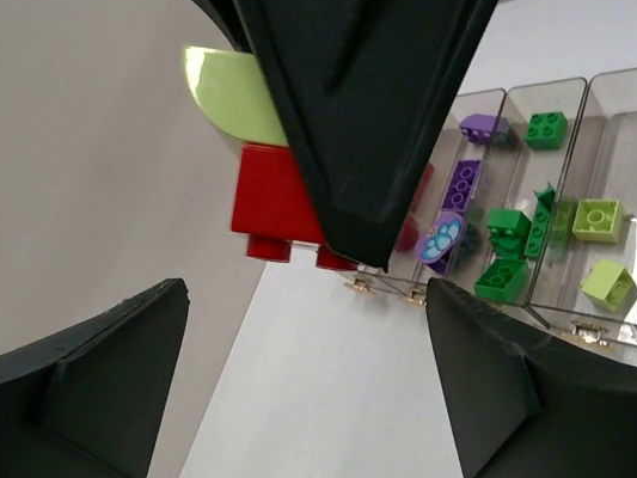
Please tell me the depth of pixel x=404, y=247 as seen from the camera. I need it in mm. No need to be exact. I'd say 551 mm.
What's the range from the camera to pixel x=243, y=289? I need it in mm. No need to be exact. Roughly 707 mm from the viewpoint.
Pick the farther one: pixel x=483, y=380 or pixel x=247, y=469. Pixel x=247, y=469 is the more distant one.
